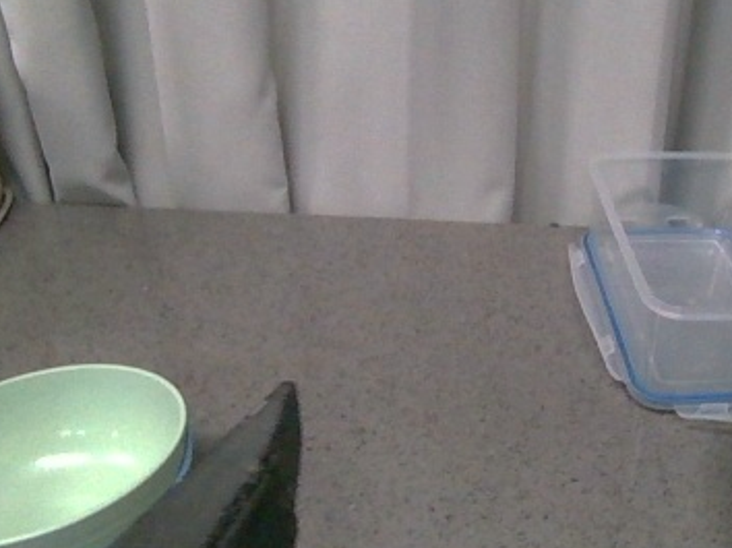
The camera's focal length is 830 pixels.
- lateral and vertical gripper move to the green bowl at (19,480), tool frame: left by 9.1 in and down by 10.2 in
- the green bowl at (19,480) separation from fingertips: 16.1 in
